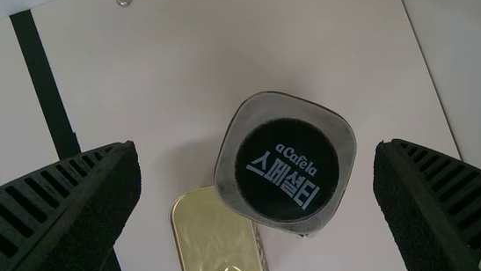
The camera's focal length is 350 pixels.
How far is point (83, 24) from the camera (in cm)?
29.4
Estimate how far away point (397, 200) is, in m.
0.094
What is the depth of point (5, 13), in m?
0.291
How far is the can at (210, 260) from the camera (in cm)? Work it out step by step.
True size ≈ 5.8 cm
Opposite edges: (181, 267), (262, 249)
Size in pixels = √((262 - 181)² + (267 - 249)²) = 83 px
Depth = focal length × true size / size in pixels = 350 × 5.8 / 83 = 24.5 cm
